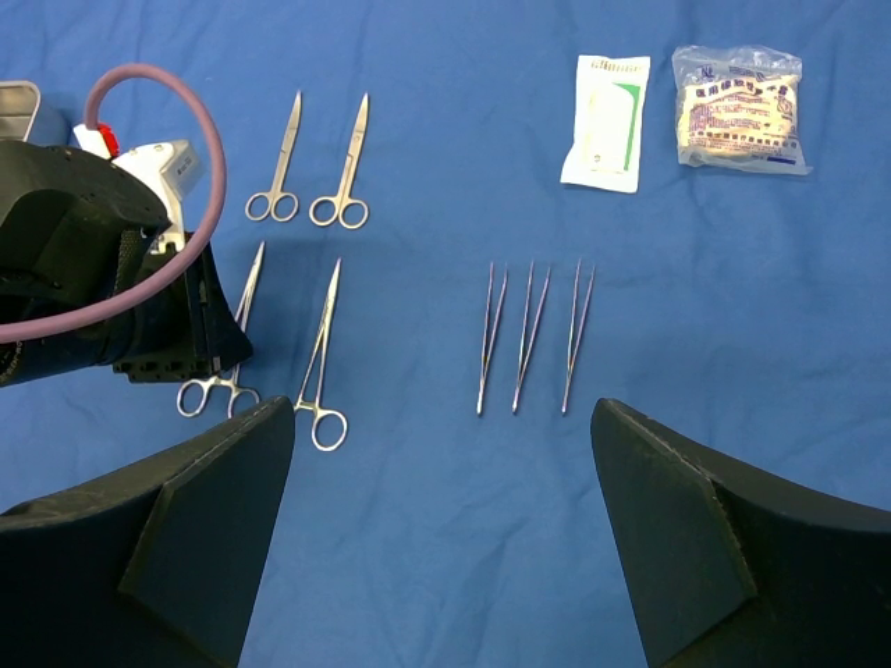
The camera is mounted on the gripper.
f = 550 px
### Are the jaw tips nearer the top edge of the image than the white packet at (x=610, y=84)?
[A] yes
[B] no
B

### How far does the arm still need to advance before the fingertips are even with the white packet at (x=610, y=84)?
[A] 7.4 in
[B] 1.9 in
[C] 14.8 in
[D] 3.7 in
C

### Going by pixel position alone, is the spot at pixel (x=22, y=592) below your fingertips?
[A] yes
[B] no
A

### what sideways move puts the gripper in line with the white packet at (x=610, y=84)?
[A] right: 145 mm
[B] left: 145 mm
A

